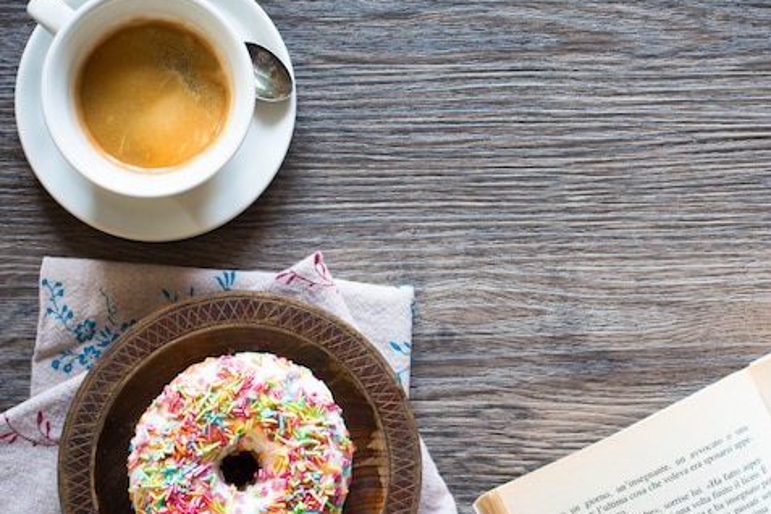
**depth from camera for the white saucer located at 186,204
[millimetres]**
Approximately 709 mm.

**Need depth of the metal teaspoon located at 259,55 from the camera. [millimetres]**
Looks like 714 mm.

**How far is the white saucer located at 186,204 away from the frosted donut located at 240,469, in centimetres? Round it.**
Just about 11 cm.

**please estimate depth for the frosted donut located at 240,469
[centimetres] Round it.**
Roughly 71 cm.

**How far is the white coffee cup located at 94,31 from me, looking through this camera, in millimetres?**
692 mm from the camera.

